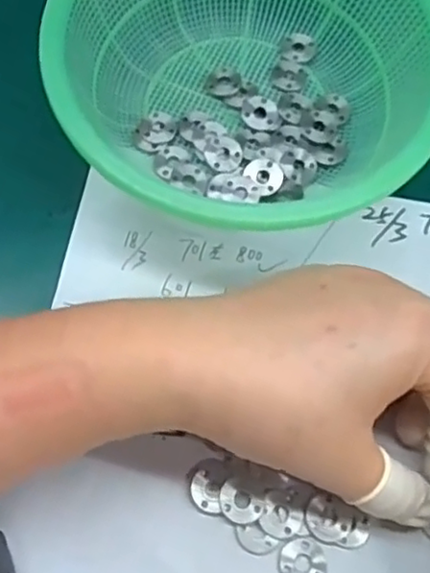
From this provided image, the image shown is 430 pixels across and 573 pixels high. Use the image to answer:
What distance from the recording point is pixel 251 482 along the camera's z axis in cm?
24.6

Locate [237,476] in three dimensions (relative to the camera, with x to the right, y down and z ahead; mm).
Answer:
(8, 71, 246)

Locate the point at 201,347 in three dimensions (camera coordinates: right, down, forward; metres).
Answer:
(-0.004, 0.018, 0.196)

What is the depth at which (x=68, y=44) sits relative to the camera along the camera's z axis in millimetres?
259

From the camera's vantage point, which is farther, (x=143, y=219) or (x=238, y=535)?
(x=143, y=219)

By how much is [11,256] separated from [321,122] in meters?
0.151

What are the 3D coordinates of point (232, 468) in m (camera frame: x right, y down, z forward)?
(0.006, 0.069, 0.248)

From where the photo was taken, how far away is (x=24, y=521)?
0.232 metres

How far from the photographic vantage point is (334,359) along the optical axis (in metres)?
0.199

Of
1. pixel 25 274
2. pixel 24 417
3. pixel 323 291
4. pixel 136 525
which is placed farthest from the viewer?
pixel 25 274

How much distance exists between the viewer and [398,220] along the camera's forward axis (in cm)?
29.3

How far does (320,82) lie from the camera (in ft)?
1.023

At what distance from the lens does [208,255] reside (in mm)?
281

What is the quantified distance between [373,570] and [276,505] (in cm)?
4.1

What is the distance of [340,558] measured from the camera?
9.49 inches

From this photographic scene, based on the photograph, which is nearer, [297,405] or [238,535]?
[297,405]

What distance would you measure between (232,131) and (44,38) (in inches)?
3.63

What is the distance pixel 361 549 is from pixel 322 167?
0.159 m

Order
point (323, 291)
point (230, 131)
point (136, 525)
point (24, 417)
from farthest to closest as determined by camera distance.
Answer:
point (230, 131), point (136, 525), point (323, 291), point (24, 417)

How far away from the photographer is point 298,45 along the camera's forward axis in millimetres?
318

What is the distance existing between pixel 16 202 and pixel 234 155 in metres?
0.099

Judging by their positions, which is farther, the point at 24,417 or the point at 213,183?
the point at 213,183

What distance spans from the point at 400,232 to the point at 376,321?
0.097 m
